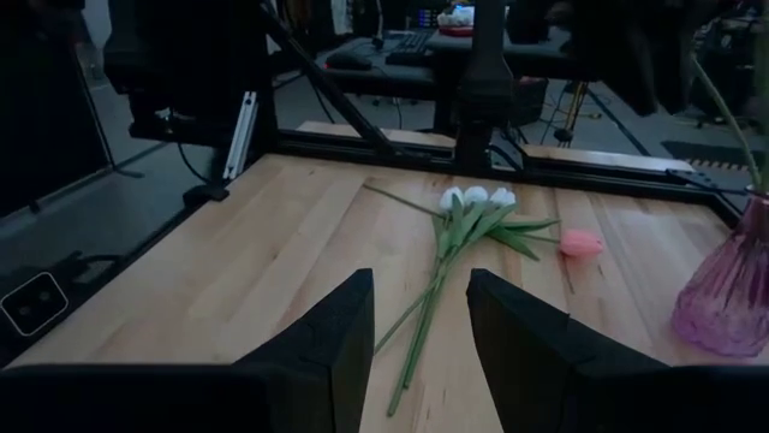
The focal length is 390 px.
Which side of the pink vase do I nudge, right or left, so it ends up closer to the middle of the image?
right

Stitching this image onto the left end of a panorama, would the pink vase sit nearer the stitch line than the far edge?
yes

